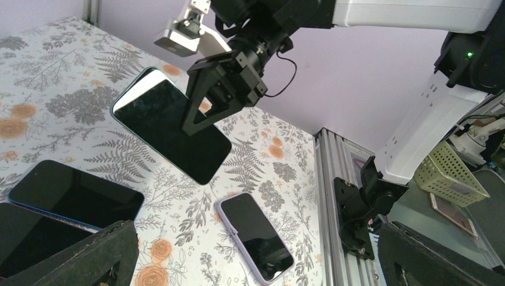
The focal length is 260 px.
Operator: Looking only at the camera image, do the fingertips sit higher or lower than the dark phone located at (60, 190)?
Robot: Lower
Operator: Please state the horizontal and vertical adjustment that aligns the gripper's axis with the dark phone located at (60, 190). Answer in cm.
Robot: Left 26 centimetres, down 13 centimetres
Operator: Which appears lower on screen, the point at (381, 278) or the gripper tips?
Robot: The point at (381, 278)
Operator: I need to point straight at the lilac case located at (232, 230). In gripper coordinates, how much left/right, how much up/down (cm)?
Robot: Left 4 centimetres, down 23 centimetres
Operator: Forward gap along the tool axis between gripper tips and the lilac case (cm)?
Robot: 24 centimetres
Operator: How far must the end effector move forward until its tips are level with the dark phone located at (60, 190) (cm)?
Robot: 20 centimetres
